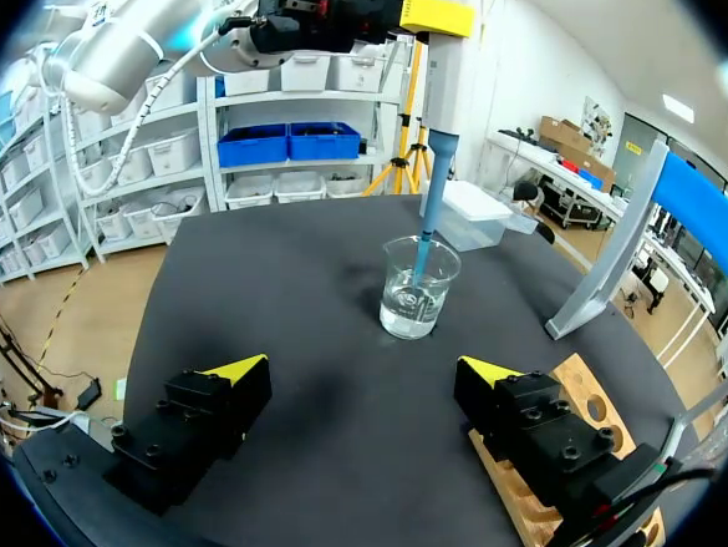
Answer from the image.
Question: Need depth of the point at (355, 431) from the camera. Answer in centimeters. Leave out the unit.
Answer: 17.7

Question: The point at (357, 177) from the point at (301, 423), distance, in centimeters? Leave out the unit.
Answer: 206.1

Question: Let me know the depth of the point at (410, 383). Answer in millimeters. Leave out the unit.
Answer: 215

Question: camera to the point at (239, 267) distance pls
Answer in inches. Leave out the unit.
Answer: 12.3

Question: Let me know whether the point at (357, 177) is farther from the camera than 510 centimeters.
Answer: No

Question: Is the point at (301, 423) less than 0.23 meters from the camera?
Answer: Yes

